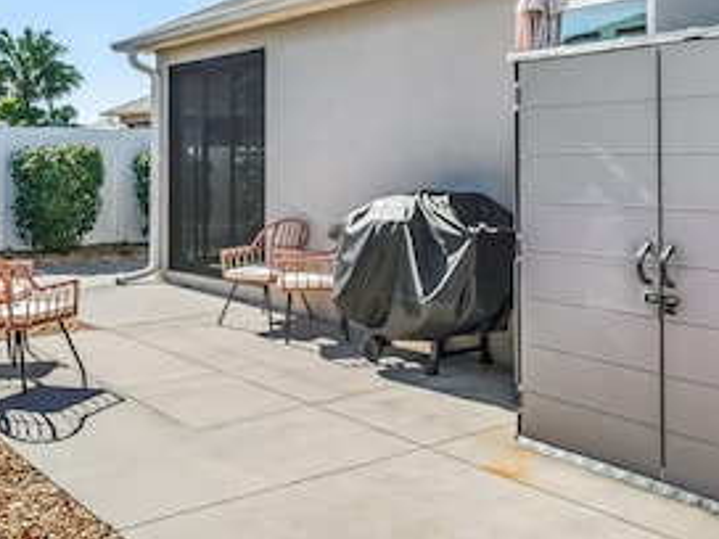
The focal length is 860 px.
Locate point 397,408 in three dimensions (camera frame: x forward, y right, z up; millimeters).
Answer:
(6000, 269, -913)

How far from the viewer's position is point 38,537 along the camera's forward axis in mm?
4054

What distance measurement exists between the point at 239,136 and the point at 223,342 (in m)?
3.30

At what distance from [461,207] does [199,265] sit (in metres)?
5.81

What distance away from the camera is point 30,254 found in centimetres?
1570

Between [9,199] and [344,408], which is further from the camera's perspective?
[9,199]

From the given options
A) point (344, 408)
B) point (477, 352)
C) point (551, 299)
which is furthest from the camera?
point (477, 352)

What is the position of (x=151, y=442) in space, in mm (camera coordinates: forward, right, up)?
(5326, -1218, -996)

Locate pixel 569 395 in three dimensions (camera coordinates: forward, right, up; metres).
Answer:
(4.89, 1.18, -0.68)

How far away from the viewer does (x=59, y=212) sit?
50.7ft

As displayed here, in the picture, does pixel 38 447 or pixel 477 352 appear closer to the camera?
pixel 38 447

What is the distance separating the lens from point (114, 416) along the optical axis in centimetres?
589

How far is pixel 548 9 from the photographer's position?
5390 mm

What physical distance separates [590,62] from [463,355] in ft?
11.6

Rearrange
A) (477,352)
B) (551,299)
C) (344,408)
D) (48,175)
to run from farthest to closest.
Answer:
(48,175) → (477,352) → (344,408) → (551,299)

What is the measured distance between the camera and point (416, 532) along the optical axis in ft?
13.2

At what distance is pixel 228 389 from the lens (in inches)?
256

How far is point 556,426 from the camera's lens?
16.4 feet

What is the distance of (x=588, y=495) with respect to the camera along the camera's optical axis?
444cm

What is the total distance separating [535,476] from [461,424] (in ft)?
3.22

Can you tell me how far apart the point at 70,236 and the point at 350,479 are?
1227 centimetres

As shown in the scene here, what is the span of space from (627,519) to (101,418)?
3380 mm

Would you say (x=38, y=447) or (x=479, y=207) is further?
(x=479, y=207)
